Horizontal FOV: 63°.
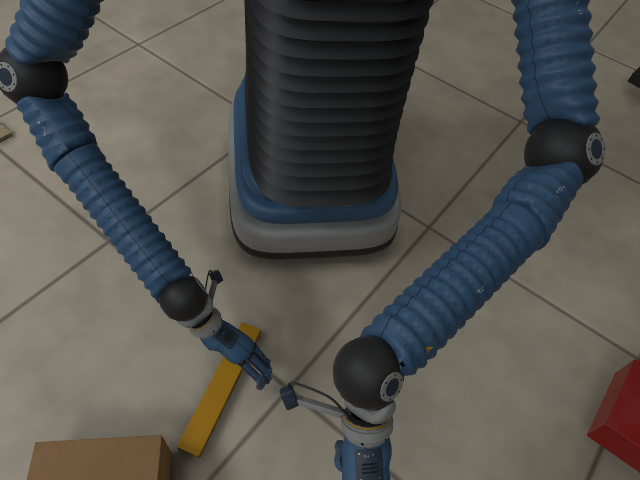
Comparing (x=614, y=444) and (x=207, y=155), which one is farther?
(x=207, y=155)

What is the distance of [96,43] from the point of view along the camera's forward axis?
1.805 m

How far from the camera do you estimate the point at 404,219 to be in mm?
1455

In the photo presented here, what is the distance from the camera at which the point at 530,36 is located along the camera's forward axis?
779 mm

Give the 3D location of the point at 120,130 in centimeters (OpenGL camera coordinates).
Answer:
(-60.0, 33.0, -156.7)

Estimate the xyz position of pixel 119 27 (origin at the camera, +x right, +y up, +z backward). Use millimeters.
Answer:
(-721, 764, -1871)

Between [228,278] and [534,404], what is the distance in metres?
0.771

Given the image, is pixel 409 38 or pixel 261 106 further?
pixel 261 106

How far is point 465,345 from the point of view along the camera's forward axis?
1241 mm

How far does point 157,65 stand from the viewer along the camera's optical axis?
176.2 centimetres

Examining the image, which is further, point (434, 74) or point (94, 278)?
point (434, 74)

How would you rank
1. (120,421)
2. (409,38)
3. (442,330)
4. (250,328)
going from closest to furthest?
1. (442,330)
2. (409,38)
3. (120,421)
4. (250,328)

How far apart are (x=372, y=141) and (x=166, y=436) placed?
0.733 meters

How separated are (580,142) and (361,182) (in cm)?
46.5

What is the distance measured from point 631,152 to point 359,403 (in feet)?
5.059

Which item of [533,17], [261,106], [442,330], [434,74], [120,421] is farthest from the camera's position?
[434,74]

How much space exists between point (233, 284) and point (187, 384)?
267 mm

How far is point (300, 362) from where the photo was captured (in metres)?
1.181

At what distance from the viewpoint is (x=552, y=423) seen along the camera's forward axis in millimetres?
1147

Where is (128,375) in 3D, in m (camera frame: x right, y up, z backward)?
(-0.416, -0.294, -1.131)

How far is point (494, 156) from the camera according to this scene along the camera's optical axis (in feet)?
5.370

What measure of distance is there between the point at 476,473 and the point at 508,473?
0.223 ft

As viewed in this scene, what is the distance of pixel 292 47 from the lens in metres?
0.860
